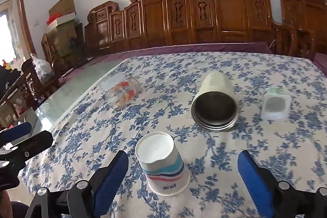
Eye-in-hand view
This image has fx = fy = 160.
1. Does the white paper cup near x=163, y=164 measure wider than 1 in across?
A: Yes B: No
A
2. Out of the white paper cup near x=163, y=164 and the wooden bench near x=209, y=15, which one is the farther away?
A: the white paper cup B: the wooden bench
B
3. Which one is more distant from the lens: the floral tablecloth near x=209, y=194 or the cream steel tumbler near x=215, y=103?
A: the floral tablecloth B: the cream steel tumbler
B
